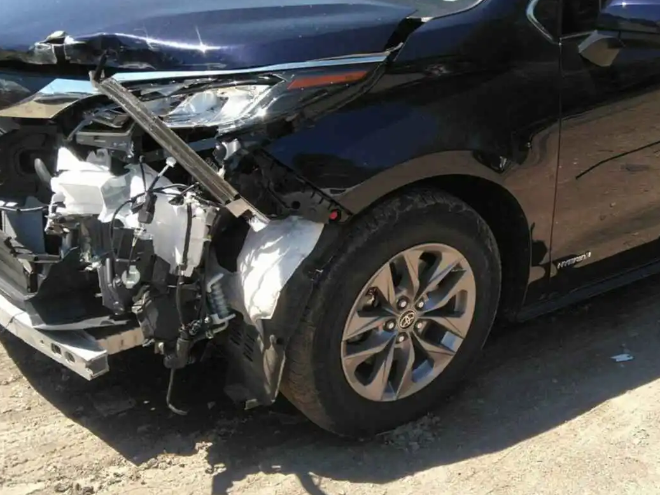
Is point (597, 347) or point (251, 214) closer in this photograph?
point (251, 214)

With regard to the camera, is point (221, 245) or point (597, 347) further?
point (597, 347)

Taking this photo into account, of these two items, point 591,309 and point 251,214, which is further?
point 591,309

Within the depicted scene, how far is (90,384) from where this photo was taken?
358 centimetres

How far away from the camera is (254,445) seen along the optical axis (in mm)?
3292

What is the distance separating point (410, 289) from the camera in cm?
312

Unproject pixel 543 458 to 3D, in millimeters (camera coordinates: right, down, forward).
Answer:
(722, 711, 3277)

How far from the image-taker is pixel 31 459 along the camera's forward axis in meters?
3.20

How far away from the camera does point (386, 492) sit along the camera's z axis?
3.09 m

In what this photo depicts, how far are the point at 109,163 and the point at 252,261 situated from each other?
540 millimetres

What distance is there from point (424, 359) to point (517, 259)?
0.49 meters

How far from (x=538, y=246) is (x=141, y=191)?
1.40 m

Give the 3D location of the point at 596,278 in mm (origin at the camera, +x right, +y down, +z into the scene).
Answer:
(1048, 127, 3753)

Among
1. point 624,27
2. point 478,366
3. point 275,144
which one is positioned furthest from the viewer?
point 478,366

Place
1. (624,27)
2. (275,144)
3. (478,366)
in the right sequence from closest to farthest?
(275,144) → (624,27) → (478,366)

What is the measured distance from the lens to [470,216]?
10.3 ft

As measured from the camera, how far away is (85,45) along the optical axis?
2868 mm

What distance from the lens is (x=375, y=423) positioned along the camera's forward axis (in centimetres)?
323

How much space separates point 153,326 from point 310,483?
0.73 m

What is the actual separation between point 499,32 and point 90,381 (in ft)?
6.17

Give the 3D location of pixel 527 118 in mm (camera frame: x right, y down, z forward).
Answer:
(664, -432, 3193)

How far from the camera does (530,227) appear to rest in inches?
133

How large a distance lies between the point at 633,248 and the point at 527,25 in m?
1.15
